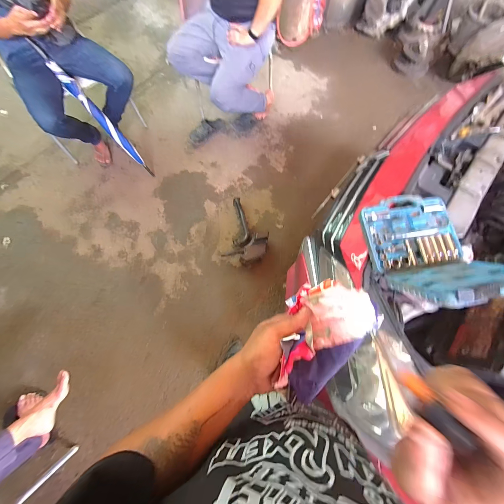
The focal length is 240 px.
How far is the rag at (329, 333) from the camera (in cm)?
32.0
